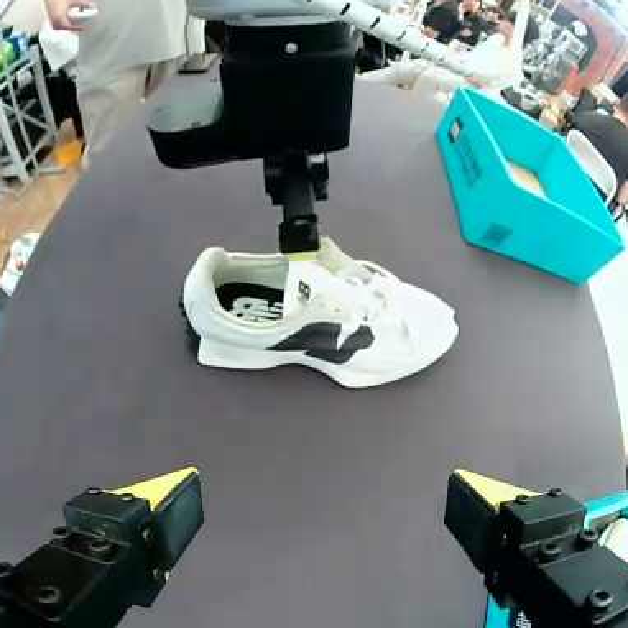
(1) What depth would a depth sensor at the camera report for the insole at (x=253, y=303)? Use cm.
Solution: It's about 33.8 cm away.
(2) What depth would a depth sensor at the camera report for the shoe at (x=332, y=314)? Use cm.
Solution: It's about 29.4 cm away.
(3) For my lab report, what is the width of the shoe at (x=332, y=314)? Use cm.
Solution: The shoe at (x=332, y=314): about 12.2 cm.
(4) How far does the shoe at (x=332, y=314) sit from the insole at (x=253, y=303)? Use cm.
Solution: I'd say 9.1 cm.
